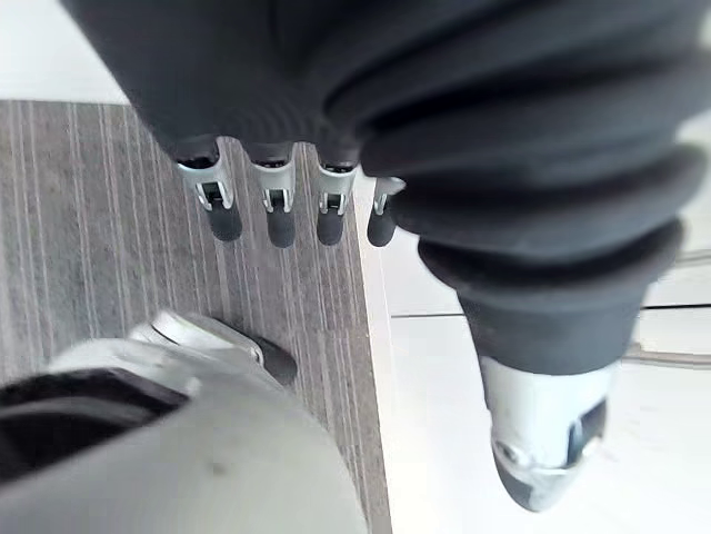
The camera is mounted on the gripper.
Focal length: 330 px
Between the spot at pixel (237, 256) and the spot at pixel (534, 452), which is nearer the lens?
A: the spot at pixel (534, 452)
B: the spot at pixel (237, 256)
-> A
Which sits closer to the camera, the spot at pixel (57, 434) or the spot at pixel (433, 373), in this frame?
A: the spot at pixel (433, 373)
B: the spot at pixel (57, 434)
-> B
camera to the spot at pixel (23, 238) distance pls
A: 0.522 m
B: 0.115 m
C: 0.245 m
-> A
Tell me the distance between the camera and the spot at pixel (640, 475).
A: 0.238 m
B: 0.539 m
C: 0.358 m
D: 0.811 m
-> A
